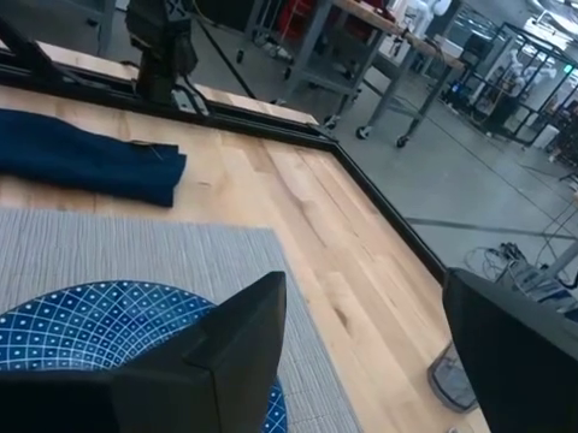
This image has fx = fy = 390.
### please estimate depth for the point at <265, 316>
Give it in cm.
8.3

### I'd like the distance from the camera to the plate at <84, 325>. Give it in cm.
31.0

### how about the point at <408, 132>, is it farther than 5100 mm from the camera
No

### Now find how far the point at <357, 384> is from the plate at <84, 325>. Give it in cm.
24.6

